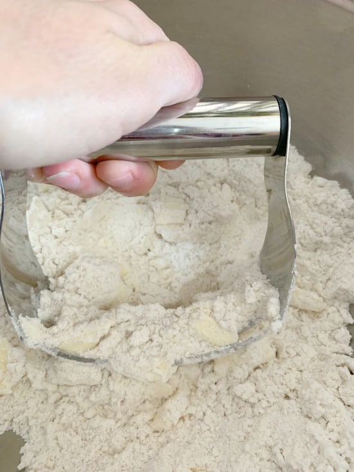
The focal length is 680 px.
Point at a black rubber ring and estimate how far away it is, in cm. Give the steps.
Pixel: (282, 127)
Opposite edges: (282, 155), (283, 98)
Size in pixels = sqrt((283 - 282)**2 + (155 - 98)**2) = 57 px
True size ~ 2.6 cm
Distance from the camera = focal length * true size / size in pixels = 680 * 2.6 / 57 = 31.0 cm
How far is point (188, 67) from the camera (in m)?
0.307
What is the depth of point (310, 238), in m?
0.400
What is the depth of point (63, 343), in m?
0.340
